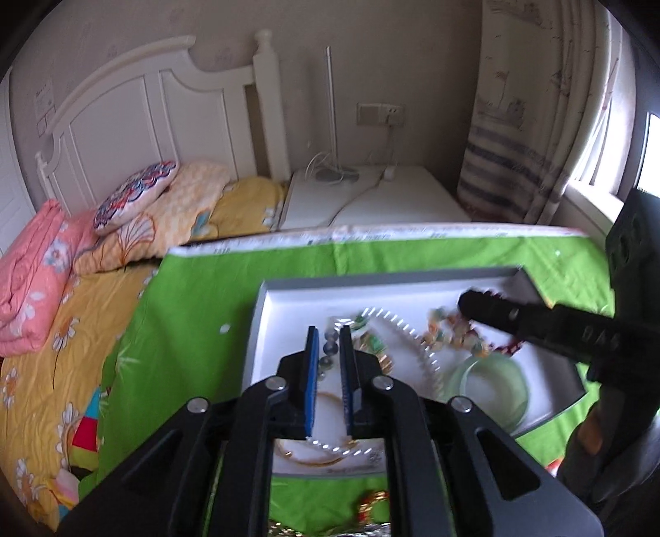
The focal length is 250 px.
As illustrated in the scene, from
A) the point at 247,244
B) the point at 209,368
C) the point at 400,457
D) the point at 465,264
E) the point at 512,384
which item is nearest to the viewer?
the point at 400,457

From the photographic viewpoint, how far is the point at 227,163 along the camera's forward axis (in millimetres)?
849

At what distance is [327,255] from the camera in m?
0.307

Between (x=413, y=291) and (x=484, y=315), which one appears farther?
(x=413, y=291)

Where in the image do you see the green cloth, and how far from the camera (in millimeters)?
[198,331], 232 millimeters

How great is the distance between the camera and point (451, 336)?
0.210 metres

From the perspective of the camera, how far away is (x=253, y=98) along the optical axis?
0.695 metres

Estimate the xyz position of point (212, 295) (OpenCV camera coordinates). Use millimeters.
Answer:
(-133, 27, 268)

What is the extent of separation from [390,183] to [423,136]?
0.289 metres

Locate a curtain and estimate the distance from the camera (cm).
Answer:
[520,124], 46.9 cm

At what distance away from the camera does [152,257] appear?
56.3cm

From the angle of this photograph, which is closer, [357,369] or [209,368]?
[357,369]

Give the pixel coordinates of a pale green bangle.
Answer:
(491, 384)

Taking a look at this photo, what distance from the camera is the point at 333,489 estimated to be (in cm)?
12.9

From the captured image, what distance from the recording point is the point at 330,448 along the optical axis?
148 mm

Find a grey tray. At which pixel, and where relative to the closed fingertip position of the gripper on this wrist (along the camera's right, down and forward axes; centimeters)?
(371,285), offset (4.2, -2.2, 11.5)

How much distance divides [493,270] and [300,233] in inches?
9.81

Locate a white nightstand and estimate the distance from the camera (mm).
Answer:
(371, 203), 688 mm

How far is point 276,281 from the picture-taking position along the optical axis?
0.788 feet

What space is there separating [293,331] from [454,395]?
149 mm

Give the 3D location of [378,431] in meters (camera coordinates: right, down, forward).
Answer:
(0.015, 0.048, 0.065)

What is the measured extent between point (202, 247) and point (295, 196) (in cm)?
46.5
